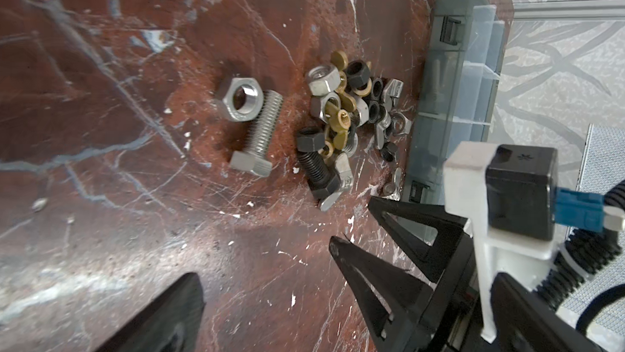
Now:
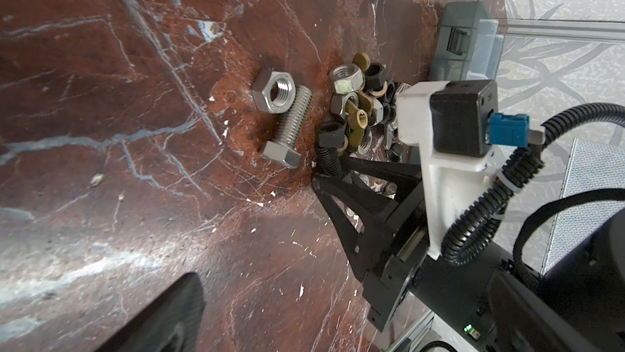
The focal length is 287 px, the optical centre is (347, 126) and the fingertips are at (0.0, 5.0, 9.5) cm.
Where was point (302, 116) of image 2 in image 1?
[273, 123]
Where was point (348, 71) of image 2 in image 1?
[324, 72]
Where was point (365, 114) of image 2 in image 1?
[347, 114]
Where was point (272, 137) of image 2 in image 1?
[241, 146]
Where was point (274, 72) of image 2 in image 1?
[236, 79]
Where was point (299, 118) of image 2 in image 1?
[270, 124]
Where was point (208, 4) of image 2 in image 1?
[154, 12]
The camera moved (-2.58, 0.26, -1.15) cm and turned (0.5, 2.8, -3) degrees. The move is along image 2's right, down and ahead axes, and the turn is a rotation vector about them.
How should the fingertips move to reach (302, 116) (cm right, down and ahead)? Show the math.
In image 1: (273, 123)
Lens distortion: small
Corrected for the turn = (273, 123) rotated by (-0.5, -2.8, 3) degrees = (258, 121)
Disparity in x = 258 - 302 = -44 px
Pixels from centre = 258 - 347 = -89 px
Depth = (focal length * move right - pixels from centre * move ahead) / disparity = (287 * (-2.58) - (-89) * (-1.15)) / (-44) = (-740.46 - 102.35) / (-44) = -842.81 / (-44) = 19.2 cm
Right of the camera = (x - centre x) * depth / focal length = (302 - 347) * 19.2 / 287 = -3.0 cm
Down from the camera = (y - centre y) * depth / focal length = (116 - 126) * 19.2 / 287 = -0.7 cm
Offset = (right, down, depth) - fingertips = (-3.0, -0.7, 19.2) - (0.0, 5.0, 9.5) = (-3.0, -5.7, 9.7) cm
Would closing now pinch that exact spot? no
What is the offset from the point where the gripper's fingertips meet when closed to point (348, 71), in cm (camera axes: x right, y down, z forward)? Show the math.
In image 1: (324, 72)
Lens distortion: small
Corrected for the turn = (324, 72) rotated by (-0.5, -2.8, 3) degrees = (313, 73)
Disparity in x = 313 - 348 = -35 px
Pixels from centre = 313 - 347 = -34 px
Depth = (focal length * move right - pixels from centre * move ahead) / disparity = (287 * (-2.58) - (-34) * (-1.15)) / (-35) = (-740.46 - 39.1) / (-35) = -779.56 / (-35) = 22.3 cm
Right of the camera ~ 0.1 cm
Down from the camera ~ -4.0 cm
Offset = (right, down, depth) - fingertips = (0.1, -4.0, 22.3) - (0.0, 5.0, 9.5) = (0.1, -9.0, 12.8) cm
Would closing now pinch that exact spot? no
